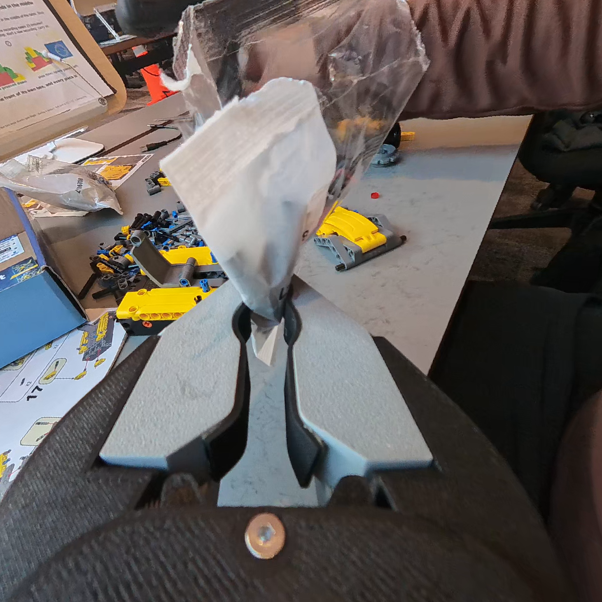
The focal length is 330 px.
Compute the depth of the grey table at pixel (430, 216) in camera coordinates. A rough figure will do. about 0.32 m
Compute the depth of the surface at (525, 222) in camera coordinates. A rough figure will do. about 1.20 m
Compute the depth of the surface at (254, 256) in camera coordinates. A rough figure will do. about 0.09 m
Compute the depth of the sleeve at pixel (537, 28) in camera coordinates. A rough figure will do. about 0.30 m
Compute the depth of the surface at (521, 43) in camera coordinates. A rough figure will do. about 0.30 m
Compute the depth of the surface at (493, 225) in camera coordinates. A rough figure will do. about 1.27 m
